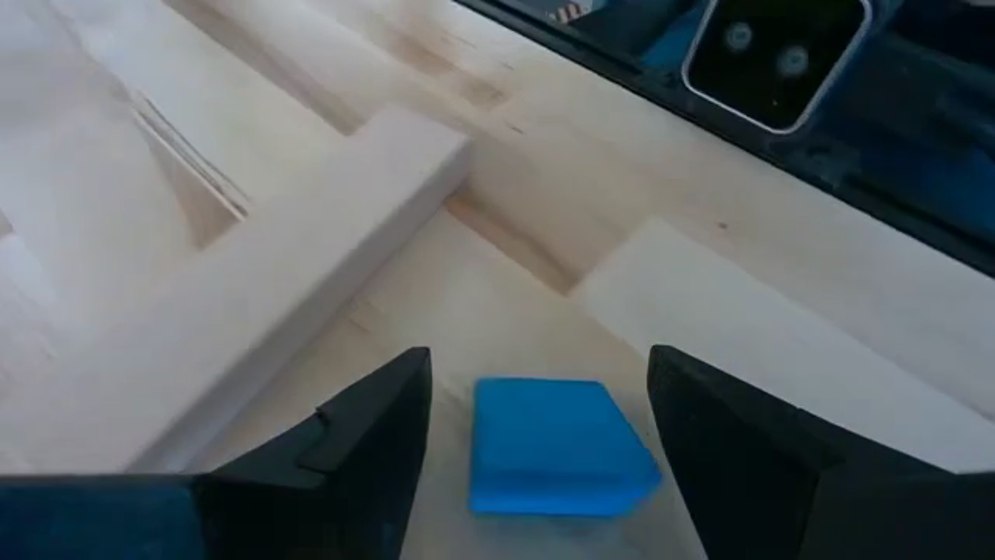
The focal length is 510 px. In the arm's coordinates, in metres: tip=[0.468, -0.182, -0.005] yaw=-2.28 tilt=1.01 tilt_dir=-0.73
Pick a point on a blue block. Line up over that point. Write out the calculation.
Blue block: at (555, 445)
Going straight down, the gripper lands at: (547, 372)
Error right in the picture: about 0.000 m
Error up in the picture: about -0.018 m
Picture right, in the arm's axes = (cos(yaw), sin(yaw)) = (cos(-2.28), sin(-2.28)) = (-0.651, -0.759)
Picture up, in the arm's axes = (-sin(yaw), cos(yaw)) = (0.759, -0.651)
Move = error right * picture right + error up * picture up = 0.000 * (-0.651, -0.759) + (-0.018) * (0.759, -0.651) = (-0.014, 0.012) m
New position = tip + move = (0.468, -0.182) + (-0.014, 0.012) = (0.454, -0.170) m
Distance to move = sqrt((-0.014)^2 + 0.012^2) = 0.018 m
Lined up before moving (within 0.02 m)? 0.018 < 0.02, so yes
